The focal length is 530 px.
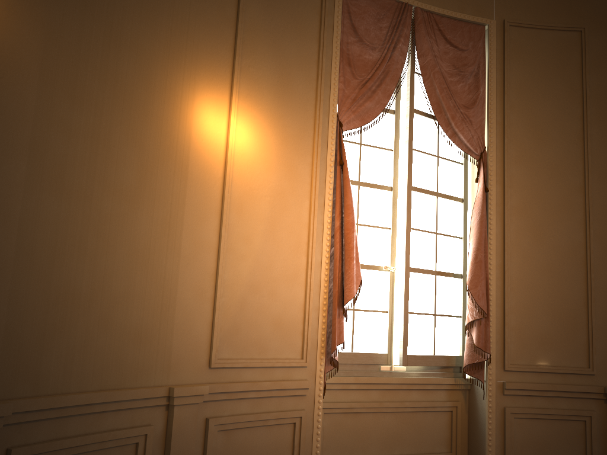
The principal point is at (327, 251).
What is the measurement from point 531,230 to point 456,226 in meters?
0.57

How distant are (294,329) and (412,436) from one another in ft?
4.42

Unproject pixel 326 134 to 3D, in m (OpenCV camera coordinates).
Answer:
(-0.01, -0.80, 3.57)

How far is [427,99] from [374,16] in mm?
721

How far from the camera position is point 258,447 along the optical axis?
304 cm

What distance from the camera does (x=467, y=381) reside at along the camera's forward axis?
13.3ft

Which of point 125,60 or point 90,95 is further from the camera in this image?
point 125,60

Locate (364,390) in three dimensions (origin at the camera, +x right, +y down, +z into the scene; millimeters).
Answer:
(265, 991, 3765)

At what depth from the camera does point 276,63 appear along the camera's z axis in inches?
132

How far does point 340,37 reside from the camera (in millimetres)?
3722

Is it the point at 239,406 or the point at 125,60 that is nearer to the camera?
the point at 125,60

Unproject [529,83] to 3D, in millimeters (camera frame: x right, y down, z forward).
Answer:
(1631, -1367, 4260)

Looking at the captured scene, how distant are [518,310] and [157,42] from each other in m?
3.06

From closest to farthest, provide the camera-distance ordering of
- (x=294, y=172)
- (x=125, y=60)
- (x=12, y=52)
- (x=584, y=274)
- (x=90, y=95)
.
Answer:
(x=12, y=52), (x=90, y=95), (x=125, y=60), (x=294, y=172), (x=584, y=274)

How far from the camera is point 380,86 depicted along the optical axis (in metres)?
3.81

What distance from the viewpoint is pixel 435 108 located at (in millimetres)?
4066

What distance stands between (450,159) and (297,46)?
155 centimetres

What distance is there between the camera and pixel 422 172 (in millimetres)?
4077

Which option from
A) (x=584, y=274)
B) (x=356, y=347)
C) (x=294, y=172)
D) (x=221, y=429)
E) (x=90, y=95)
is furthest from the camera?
(x=584, y=274)

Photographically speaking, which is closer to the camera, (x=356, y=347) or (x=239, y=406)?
(x=239, y=406)

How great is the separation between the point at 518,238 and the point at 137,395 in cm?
296

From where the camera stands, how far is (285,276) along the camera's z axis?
326 centimetres

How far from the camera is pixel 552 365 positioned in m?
3.95
